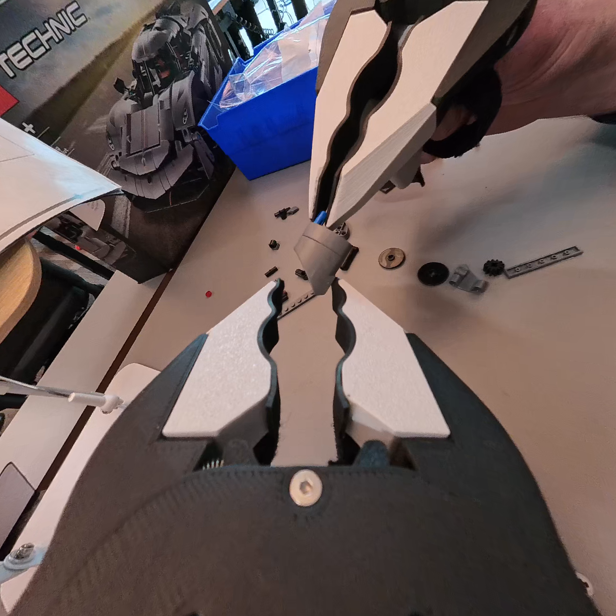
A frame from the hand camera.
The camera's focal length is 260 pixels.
- the surface at [575, 332] distance from viewpoint: 6.6 inches
- the surface at [114, 76] depth (from camera): 12.3 inches
- measured depth of the surface at [249, 131]: 14.1 inches
